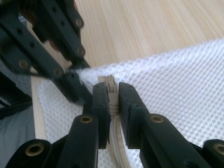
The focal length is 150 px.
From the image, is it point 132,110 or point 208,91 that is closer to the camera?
point 132,110

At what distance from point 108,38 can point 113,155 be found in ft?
0.44

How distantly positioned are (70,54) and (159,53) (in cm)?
10.5

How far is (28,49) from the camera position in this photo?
0.325 feet

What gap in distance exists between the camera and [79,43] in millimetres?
126

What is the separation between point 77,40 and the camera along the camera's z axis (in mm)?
125

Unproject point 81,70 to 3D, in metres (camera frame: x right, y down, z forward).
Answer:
(-0.027, -0.011, 0.132)

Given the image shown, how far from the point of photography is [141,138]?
0.07 meters

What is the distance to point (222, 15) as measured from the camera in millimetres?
193

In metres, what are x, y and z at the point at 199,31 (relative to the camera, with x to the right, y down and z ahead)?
(0.102, -0.062, 0.188)

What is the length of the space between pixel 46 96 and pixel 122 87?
0.358 feet

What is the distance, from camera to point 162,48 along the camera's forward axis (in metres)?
0.18

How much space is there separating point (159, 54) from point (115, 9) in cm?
8.6

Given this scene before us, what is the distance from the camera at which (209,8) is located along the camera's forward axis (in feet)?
0.65

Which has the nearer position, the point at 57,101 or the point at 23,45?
the point at 23,45

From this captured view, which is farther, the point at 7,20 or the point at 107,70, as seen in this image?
the point at 107,70

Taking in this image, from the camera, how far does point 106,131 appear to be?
2.81 inches
